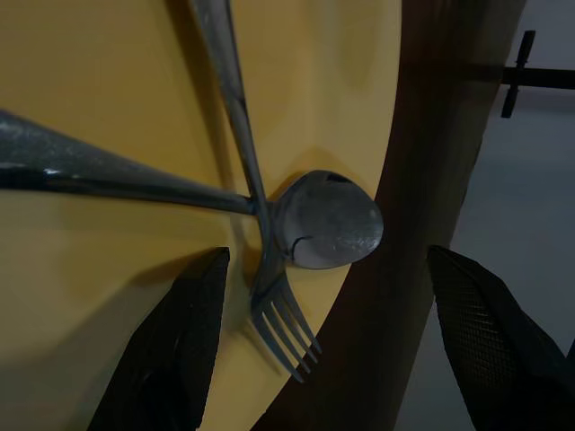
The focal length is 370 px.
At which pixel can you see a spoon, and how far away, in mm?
[328,220], 121 mm

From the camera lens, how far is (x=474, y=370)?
80 millimetres

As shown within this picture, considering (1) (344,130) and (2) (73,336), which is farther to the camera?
(1) (344,130)

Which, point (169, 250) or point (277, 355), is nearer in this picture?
point (169, 250)

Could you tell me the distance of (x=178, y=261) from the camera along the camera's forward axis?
9.1cm

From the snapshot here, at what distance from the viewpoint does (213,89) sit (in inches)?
3.33

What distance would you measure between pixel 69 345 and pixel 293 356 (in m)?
0.08

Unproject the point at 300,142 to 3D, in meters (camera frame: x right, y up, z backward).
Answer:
(0.004, 0.023, -0.122)

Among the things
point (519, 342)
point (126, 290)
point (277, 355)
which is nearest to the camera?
point (519, 342)

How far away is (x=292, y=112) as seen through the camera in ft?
0.38

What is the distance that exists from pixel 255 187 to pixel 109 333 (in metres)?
0.05

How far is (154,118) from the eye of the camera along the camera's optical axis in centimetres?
8.3

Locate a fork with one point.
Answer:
(269,298)

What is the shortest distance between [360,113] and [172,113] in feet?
0.26

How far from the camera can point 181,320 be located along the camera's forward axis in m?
0.07

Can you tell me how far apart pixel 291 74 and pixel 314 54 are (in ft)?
0.04

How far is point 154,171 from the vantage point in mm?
89

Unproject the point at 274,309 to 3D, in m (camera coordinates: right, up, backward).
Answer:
(-0.004, -0.033, -0.123)

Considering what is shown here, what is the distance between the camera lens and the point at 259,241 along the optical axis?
4.55 inches
